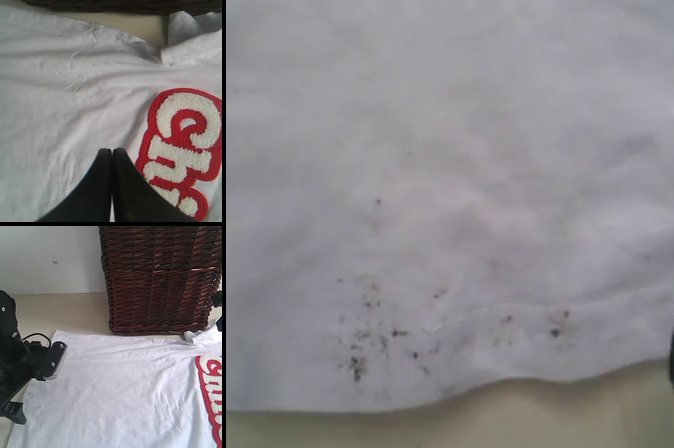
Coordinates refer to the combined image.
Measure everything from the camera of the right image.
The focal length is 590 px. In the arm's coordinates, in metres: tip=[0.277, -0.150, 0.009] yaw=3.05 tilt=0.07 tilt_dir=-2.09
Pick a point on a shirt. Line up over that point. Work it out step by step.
Shirt: pixel (438, 209)
Spot straight below the gripper: (440, 276)
Offset right in the picture ≈ -0.001 m
Offset up in the picture ≈ 0.017 m
Picture right, in the arm's axes = (cos(yaw), sin(yaw)) = (cos(3.05), sin(3.05)) = (-0.996, 0.091)
Picture up, in the arm's axes = (-sin(yaw), cos(yaw)) = (-0.091, -0.996)
Move = offset right · picture right + offset up · picture up = -0.001 · (-0.996, 0.091) + 0.017 · (-0.091, -0.996) = (-0.001, -0.017) m
Target = tip + move = (0.277, -0.150) + (-0.001, -0.017) = (0.276, -0.167) m
Length of the move = √((-0.001)² + (-0.017)²) = 0.017 m
Lined up before moving (within 0.02 m)? 0.017 < 0.02, so yes
